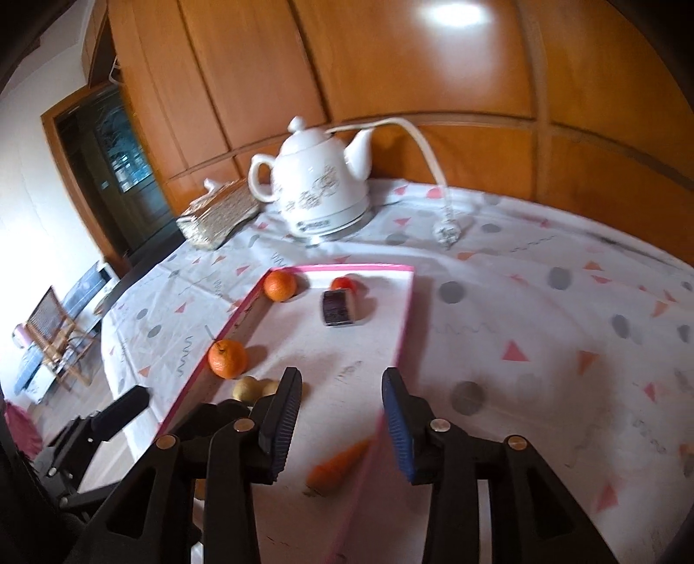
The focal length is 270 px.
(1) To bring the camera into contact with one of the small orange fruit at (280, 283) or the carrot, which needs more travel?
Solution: The small orange fruit
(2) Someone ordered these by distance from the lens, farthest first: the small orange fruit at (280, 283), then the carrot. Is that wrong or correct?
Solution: Correct
